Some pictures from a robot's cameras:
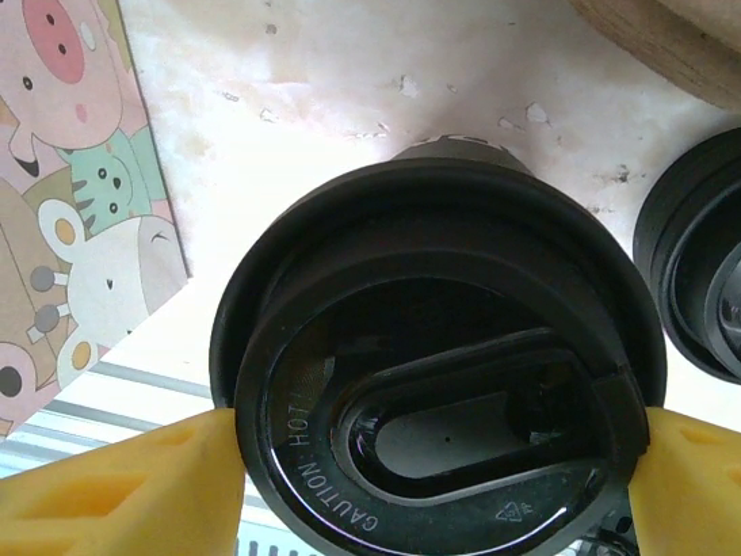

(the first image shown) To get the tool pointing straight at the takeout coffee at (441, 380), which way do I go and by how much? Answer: Right by 1 mm, up by 14 mm.
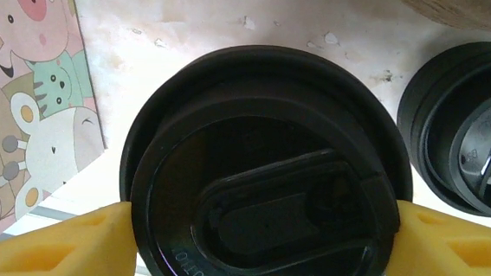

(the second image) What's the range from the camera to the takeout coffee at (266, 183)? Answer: 89 mm.
